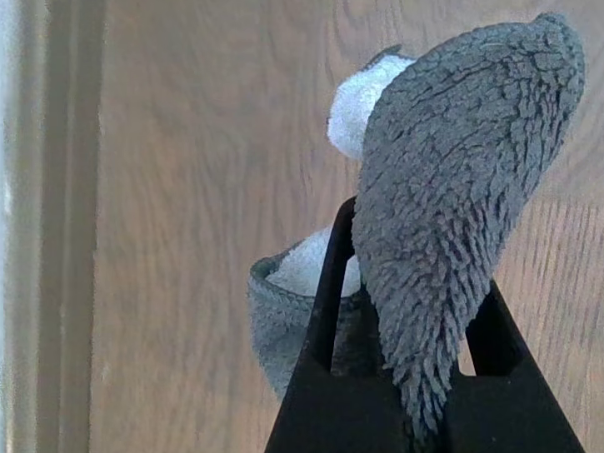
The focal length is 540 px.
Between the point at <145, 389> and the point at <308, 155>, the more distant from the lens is the point at <145, 389>.
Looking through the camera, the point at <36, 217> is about 416 millimetres away.
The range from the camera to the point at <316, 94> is 381 millimetres.
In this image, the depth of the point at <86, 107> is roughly 423 millimetres.
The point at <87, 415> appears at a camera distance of 463 millimetres.
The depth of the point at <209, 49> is 398 millimetres.
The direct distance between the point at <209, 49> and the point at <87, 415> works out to 313 millimetres.
